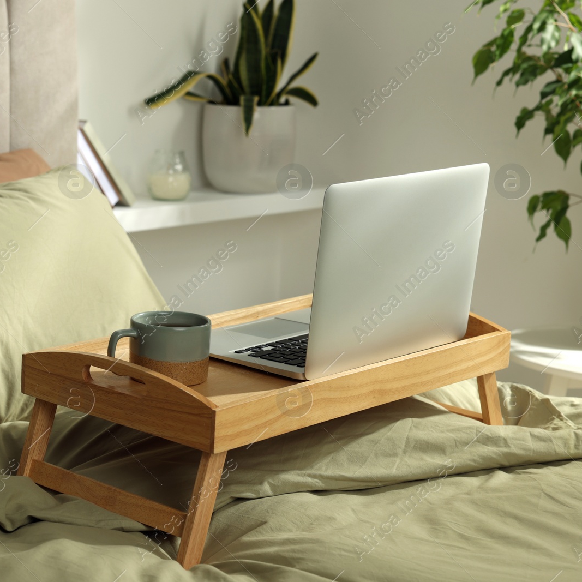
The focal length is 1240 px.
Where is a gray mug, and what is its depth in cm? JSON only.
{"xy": [169, 344], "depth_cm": 132.8}
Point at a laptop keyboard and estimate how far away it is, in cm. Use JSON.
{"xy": [281, 351], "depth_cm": 144.7}
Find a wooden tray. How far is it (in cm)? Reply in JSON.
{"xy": [228, 407], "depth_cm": 124.1}
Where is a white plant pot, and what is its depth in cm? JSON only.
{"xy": [245, 150], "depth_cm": 263.0}
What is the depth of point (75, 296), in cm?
166.4
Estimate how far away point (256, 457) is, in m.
1.39
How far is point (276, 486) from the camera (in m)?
1.35
